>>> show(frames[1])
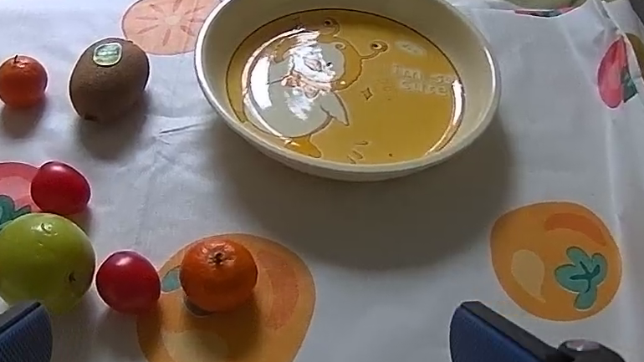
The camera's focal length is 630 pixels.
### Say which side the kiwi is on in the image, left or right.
left

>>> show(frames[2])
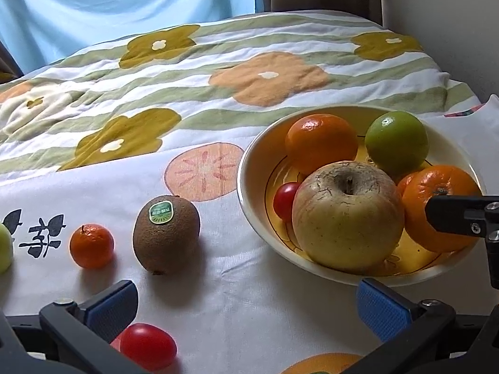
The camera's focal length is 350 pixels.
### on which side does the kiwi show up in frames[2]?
left

